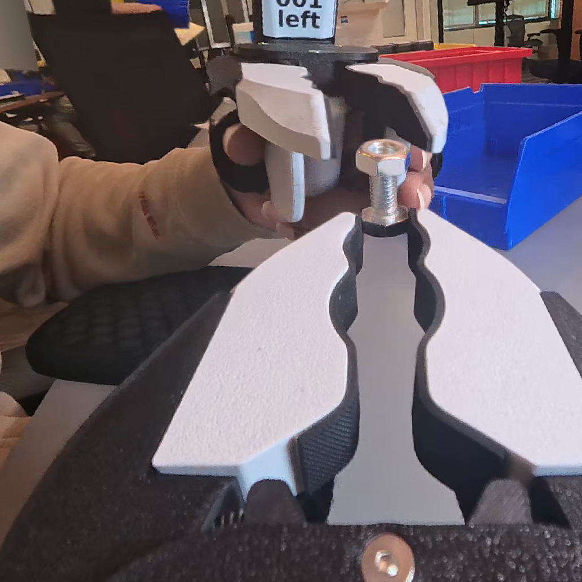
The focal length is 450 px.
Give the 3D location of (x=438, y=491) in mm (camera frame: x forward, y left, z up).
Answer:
(204, -68, -89)

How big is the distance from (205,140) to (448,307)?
92.2 centimetres

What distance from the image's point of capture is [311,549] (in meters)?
0.054

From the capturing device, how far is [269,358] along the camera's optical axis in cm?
8.4

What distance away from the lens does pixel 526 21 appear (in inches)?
167.70

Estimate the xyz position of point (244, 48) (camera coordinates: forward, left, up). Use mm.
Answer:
(208, 20, 112)

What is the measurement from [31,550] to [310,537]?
0.111ft

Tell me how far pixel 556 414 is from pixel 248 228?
0.927ft

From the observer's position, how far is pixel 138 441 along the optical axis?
75mm

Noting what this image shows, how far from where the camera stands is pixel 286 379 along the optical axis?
8.0 centimetres

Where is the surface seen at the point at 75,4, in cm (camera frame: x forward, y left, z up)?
(114.8, 49.5, 68.9)

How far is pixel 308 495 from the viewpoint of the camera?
218 mm

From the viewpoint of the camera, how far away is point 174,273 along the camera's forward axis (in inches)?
16.16

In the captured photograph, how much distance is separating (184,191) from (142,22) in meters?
1.190

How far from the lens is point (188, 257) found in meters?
0.387

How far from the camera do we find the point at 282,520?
61 mm

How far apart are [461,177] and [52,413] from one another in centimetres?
47.9
